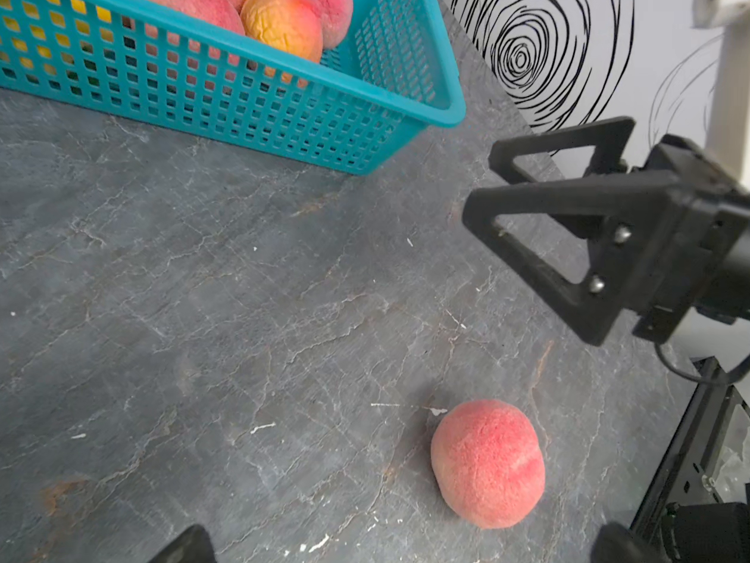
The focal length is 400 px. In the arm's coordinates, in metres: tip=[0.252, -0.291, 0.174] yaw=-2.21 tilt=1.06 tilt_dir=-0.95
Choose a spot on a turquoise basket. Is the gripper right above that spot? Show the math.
Turquoise basket: pixel (38, 29)
Spot straight below the gripper: (255, 550)
Error right in the image ≈ -0.169 m
Error up in the image ≈ 0.234 m
Image right, in the arm's axes = (cos(yaw), sin(yaw)) = (cos(-2.21), sin(-2.21)) = (-0.597, -0.803)
Image up, in the arm's axes = (-sin(yaw), cos(yaw)) = (0.803, -0.597)
Move = error right × image right + error up × image up = -0.169 × (-0.597, -0.803) + 0.234 × (0.803, -0.597) = (0.289, -0.004) m
Goal = tip + move = (0.252, -0.291) + (0.289, -0.004) = (0.541, -0.295) m
Distance to move = √(0.289² + (-0.004)²) = 0.289 m
Lined up (within 0.02 m)? 0.289 ≥ 0.02, so no
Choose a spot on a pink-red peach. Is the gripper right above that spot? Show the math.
Pink-red peach: pixel (486, 456)
Spot straight below the gripper: (255, 550)
Error right in the image ≈ 0.119 m
Error up in the image ≈ 0.048 m
Image right, in the arm's axes = (cos(yaw), sin(yaw)) = (cos(-2.21), sin(-2.21)) = (-0.597, -0.803)
Image up, in the arm's axes = (-sin(yaw), cos(yaw)) = (0.803, -0.597)
Move = error right × image right + error up × image up = 0.119 × (-0.597, -0.803) + 0.048 × (0.803, -0.597) = (-0.032, -0.124) m
Goal = tip + move = (0.252, -0.291) + (-0.032, -0.124) = (0.220, -0.415) m
Distance to move = √((-0.032)² + (-0.124)²) = 0.128 m
Lined up (within 0.02 m)? 0.128 ≥ 0.02, so no
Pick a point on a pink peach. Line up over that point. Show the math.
Pink peach: pixel (280, 11)
Spot straight below the gripper: (255, 550)
Error right in the image ≈ -0.055 m (measured parallel to the ground, though from here the point appears right of the landing spot)
Error up in the image ≈ 0.347 m
Image right, in the arm's axes = (cos(yaw), sin(yaw)) = (cos(-2.21), sin(-2.21)) = (-0.597, -0.803)
Image up, in the arm's axes = (-sin(yaw), cos(yaw)) = (0.803, -0.597)
Move = error right × image right + error up × image up = -0.055 × (-0.597, -0.803) + 0.347 × (0.803, -0.597) = (0.311, -0.163) m
Goal = tip + move = (0.252, -0.291) + (0.311, -0.163) = (0.563, -0.454) m
Distance to move = √(0.311² + (-0.163)²) = 0.351 m
Lined up before the move (within 0.02 m)? 0.351 ≥ 0.02, so no
